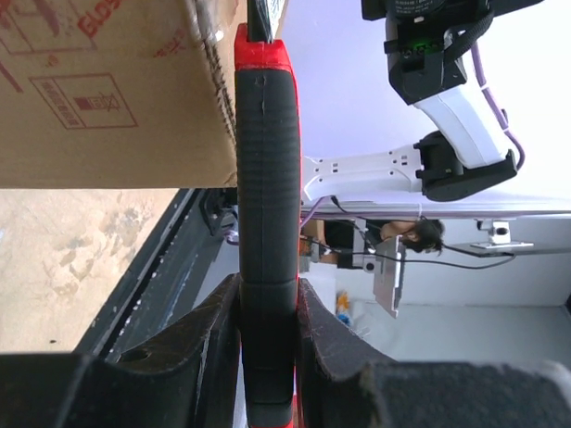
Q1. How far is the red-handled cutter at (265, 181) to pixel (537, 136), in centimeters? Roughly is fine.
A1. 90 centimeters

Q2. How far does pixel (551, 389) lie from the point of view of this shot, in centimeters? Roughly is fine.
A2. 3 centimeters

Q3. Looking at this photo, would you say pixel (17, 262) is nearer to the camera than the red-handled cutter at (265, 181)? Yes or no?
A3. no

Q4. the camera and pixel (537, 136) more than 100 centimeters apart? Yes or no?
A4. no

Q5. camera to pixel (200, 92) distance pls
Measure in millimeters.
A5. 123 millimeters

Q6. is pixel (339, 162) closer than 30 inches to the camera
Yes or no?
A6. yes

